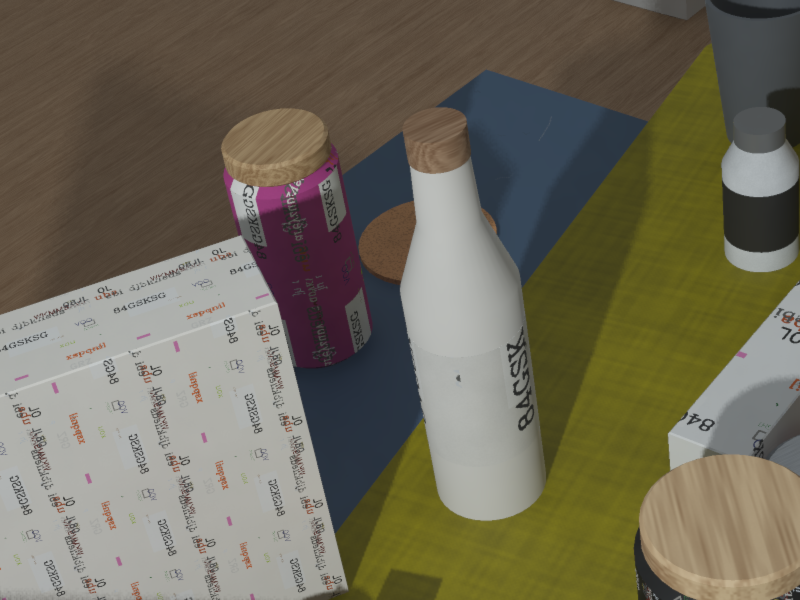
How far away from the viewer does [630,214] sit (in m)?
1.082

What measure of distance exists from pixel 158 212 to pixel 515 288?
1.756m

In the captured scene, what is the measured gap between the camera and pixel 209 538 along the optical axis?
80.8cm

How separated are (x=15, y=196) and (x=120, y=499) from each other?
191.1 centimetres

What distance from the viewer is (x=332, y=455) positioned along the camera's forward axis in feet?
3.102

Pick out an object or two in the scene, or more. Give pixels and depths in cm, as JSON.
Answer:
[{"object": "bottle", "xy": [760, 193], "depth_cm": 98.0}]

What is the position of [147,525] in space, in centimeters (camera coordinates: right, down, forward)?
(-12.0, 10.7, 79.0)

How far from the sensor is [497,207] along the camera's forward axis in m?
1.111

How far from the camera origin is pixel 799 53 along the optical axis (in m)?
1.061

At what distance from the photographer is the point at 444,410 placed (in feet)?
2.772

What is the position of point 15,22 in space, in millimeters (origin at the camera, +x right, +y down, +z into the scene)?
(-711, -513, 3080)

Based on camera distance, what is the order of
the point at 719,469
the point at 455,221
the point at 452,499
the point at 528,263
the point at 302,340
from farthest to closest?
the point at 528,263 > the point at 302,340 > the point at 452,499 > the point at 455,221 > the point at 719,469

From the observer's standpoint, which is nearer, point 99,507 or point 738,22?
point 99,507

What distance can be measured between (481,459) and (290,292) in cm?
17.2

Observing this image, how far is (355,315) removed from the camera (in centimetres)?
99.3

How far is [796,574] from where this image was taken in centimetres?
68.2

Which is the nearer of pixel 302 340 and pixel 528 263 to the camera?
pixel 302 340

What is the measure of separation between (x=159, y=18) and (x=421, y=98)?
613 mm
